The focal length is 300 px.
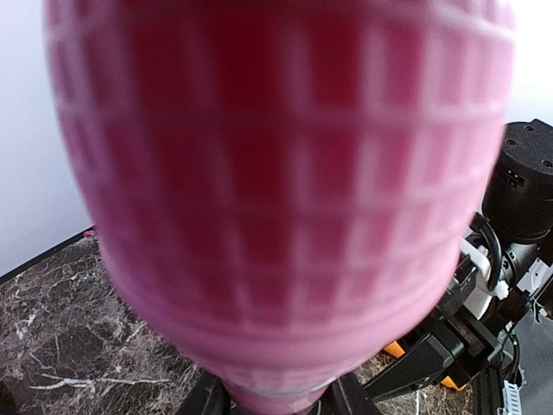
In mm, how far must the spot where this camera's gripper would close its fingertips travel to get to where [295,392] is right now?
37

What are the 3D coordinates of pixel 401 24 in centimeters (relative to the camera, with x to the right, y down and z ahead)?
(1.5, -2.2, 2.8)

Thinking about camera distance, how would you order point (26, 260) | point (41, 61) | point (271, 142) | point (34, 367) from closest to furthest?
point (271, 142)
point (34, 367)
point (41, 61)
point (26, 260)

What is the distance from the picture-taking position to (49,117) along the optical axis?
12.76 inches

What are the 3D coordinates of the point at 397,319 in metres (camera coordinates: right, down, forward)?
(0.025, 0.021, 0.051)

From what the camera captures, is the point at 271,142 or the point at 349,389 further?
the point at 349,389

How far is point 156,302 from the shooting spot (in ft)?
0.161

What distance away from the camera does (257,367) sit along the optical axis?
0.165 ft

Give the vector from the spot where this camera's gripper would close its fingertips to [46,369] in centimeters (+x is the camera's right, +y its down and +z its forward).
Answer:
(-26.0, 13.2, 14.8)

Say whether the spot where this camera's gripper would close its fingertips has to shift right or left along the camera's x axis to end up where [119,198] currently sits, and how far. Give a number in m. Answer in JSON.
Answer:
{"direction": "left", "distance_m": 0.025}

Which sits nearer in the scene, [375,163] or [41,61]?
[375,163]

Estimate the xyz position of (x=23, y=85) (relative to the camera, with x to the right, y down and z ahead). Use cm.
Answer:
(-31.3, -15.8, 26.4)

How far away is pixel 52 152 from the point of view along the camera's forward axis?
0.353 m

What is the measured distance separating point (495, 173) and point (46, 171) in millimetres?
517

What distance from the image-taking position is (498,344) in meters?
0.118

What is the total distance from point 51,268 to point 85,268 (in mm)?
58

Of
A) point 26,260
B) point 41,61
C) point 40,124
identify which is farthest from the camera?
point 26,260

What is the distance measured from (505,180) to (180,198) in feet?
0.589

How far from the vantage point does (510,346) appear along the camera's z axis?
0.432m

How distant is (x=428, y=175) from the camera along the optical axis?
0.036 meters

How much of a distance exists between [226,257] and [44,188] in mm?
466

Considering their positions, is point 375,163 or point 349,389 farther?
point 349,389

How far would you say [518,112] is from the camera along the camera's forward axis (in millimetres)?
479

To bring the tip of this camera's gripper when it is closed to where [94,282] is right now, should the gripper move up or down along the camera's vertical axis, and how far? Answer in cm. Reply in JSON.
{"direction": "down", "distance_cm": 5.3}

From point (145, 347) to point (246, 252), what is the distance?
0.357 m

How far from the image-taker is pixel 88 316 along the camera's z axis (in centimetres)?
32.4
